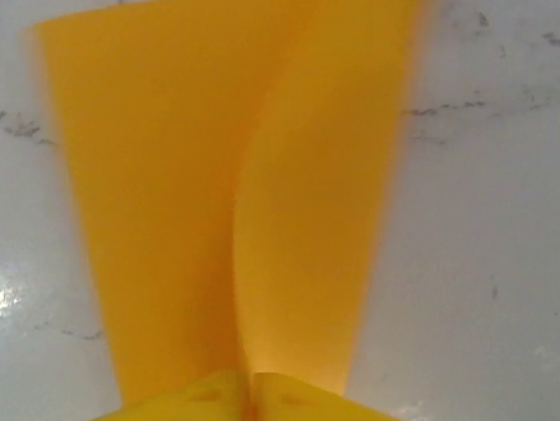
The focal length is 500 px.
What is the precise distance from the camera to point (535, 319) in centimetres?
11.3

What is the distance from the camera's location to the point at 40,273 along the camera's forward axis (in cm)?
10.4

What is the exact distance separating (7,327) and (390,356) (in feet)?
0.275

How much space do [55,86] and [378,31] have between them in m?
0.068

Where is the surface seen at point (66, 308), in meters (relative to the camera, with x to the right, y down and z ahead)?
(-0.046, 0.021, 0.105)

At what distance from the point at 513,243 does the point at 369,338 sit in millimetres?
37

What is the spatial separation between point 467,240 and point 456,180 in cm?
1.3

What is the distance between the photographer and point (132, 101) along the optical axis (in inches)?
3.96

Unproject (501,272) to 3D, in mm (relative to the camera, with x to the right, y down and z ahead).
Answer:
(48, 13, 112)

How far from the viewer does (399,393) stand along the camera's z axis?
4.43 inches

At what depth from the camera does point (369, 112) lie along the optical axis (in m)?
0.104

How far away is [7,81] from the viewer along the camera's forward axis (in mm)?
100

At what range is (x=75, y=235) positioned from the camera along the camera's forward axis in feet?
0.342

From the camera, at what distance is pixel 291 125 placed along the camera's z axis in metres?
0.102

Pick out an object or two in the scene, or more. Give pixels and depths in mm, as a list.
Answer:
- paper plane (223, 174): 103 mm
